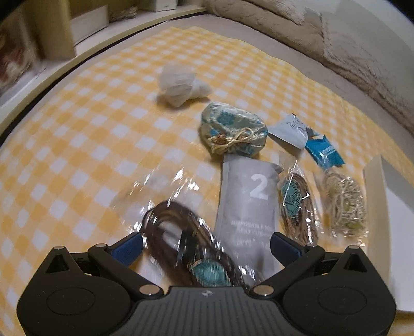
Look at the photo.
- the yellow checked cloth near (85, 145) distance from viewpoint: 19.8 cm
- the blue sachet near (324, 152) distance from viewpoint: 27.6 cm
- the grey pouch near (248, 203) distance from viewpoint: 19.0 cm
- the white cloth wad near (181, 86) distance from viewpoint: 23.1 cm
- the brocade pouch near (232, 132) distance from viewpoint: 21.2 cm
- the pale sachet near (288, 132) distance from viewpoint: 26.9 cm
